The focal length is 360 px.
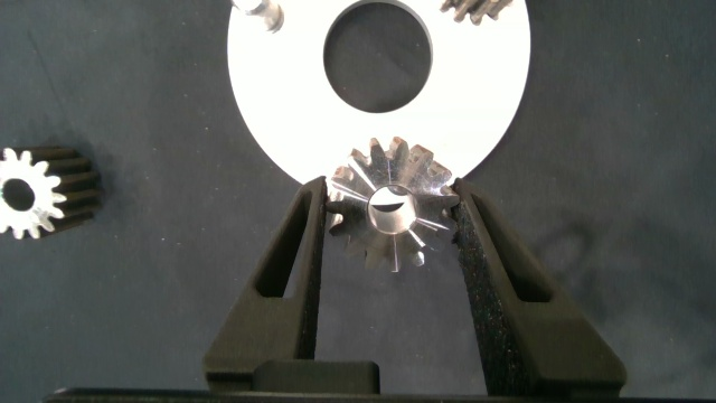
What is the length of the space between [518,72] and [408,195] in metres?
0.096

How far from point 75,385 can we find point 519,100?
285 mm

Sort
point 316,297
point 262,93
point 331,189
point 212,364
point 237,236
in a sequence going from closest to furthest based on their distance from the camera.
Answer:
point 212,364, point 316,297, point 331,189, point 262,93, point 237,236

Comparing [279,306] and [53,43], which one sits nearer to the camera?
[279,306]

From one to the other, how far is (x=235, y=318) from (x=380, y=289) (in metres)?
0.131

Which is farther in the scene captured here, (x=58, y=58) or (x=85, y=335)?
(x=85, y=335)

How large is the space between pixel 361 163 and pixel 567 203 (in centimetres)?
13.0

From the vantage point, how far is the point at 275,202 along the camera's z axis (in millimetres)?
185

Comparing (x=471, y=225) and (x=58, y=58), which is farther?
(x=58, y=58)

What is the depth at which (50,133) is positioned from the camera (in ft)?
0.590

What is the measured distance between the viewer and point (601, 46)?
6.71 inches

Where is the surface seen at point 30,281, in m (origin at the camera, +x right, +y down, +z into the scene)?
(-0.177, 0.044, 0.195)

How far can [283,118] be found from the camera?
0.170 meters

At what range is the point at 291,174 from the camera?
17.5 centimetres

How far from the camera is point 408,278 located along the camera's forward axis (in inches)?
7.63

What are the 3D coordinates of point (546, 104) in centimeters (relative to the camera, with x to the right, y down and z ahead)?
(9.2, -4.7, 17.5)

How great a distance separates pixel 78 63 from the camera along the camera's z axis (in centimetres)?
17.3

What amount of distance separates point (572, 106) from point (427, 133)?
0.074m

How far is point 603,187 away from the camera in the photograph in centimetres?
18.3

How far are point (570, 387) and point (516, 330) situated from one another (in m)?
0.012

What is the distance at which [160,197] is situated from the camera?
0.185 meters

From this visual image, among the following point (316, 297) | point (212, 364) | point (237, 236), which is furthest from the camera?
point (237, 236)

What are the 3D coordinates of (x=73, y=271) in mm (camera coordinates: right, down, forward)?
(-153, 38, 193)
